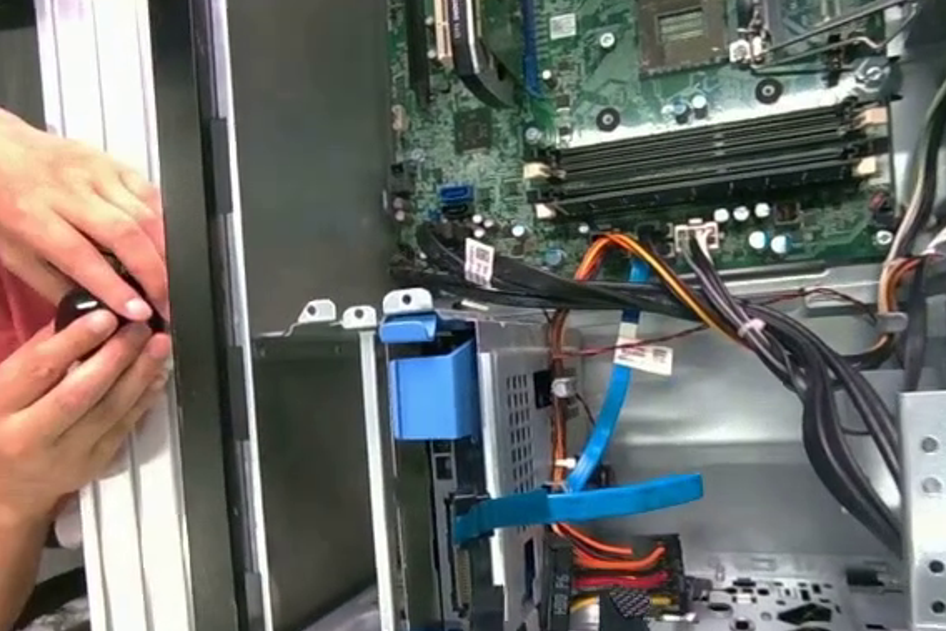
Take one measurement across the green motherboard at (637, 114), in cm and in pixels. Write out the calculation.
Actual span ≈ 24.1 cm
Edges: (392, 114), (885, 114)
Span in pixels = 885 − 392 = 493 px
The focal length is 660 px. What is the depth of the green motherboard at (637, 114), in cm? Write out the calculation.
Depth = focal length × actual span / span in pixels = 660 × 24.1 / 493 = 32.3 cm
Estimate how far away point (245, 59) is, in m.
0.245
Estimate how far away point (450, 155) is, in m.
0.357
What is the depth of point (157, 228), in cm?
41.8
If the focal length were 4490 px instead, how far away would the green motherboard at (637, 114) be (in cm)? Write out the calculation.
Depth = focal length × actual span / span in pixels = 4490 × 24.1 / 493 = 219.5 cm
